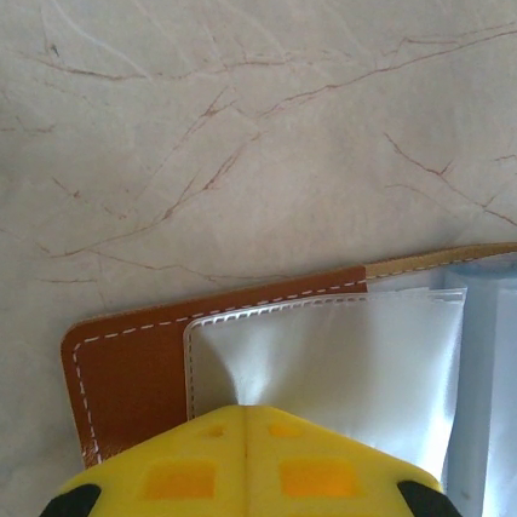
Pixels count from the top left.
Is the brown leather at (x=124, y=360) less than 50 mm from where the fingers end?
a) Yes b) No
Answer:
a
